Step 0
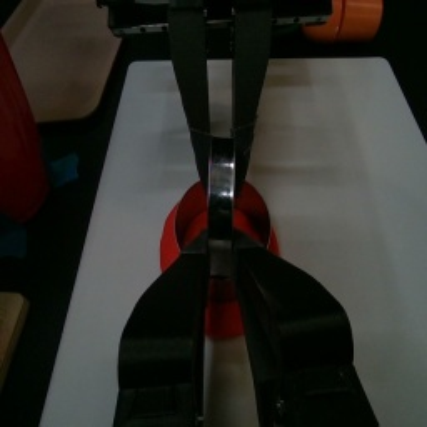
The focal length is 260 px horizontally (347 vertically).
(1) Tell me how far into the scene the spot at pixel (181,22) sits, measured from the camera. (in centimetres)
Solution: 14.2
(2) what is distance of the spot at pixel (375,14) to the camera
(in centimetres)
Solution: 23.4
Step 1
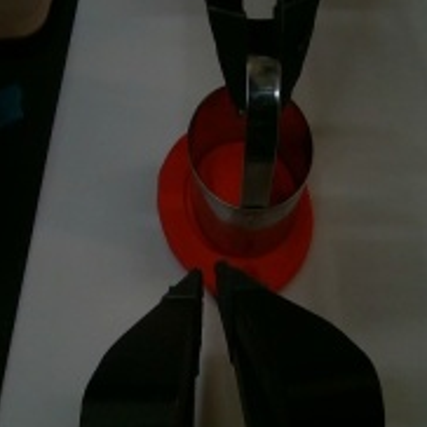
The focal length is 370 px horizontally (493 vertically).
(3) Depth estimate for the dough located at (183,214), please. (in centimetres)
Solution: 17.2
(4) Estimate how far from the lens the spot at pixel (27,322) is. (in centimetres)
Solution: 16.4
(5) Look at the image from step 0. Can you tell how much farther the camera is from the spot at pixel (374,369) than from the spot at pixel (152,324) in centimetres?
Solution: 6.5
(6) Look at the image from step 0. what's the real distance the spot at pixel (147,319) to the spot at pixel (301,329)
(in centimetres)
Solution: 4.5
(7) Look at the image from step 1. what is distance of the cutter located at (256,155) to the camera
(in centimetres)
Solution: 13.5
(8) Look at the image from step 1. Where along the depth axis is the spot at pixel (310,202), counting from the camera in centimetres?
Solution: 18.2
